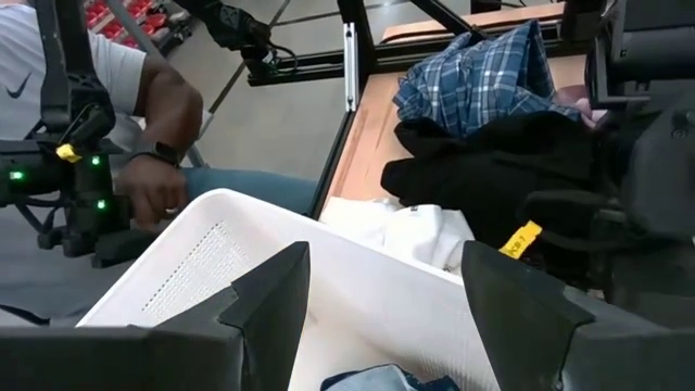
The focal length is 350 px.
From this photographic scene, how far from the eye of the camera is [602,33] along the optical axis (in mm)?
245

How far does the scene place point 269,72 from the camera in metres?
0.763

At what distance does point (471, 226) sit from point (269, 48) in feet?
1.893

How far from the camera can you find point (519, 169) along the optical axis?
0.357 meters

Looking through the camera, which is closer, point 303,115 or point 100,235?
point 100,235

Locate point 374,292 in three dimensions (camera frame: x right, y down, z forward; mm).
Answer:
(15, 66, 246)

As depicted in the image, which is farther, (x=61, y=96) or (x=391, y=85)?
(x=391, y=85)

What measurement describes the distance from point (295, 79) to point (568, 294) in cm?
75.0

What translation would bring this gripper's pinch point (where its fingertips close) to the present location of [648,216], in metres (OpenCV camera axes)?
(0.143, -0.009, 0.071)

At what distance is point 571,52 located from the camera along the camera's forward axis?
56.8 cm

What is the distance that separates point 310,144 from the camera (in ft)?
6.626

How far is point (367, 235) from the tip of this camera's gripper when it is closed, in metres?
0.316

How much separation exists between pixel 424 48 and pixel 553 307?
0.691 m

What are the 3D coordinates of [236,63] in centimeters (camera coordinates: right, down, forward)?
(-93.3, -108.3, 282.2)

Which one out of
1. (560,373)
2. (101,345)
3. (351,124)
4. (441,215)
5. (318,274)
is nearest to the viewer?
(101,345)

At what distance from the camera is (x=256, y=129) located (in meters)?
2.263

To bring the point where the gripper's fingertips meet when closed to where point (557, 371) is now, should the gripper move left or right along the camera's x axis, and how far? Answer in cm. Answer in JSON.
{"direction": "right", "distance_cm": 2.7}

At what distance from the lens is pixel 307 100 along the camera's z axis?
230.4 cm

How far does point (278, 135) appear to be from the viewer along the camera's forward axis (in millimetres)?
2162

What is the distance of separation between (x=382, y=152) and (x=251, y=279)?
489 mm

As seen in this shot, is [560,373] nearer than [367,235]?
Yes

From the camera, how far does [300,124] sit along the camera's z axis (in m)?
2.165

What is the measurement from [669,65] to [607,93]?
35mm

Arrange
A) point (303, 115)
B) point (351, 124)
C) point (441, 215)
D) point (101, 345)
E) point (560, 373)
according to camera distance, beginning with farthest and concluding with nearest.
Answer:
point (303, 115)
point (351, 124)
point (441, 215)
point (560, 373)
point (101, 345)

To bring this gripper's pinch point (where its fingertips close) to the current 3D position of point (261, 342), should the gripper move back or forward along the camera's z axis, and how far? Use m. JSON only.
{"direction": "back", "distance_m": 0.046}

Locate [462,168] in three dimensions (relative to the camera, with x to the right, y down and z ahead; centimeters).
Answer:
(11.6, -3.1, 37.1)

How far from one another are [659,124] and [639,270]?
3.67 inches
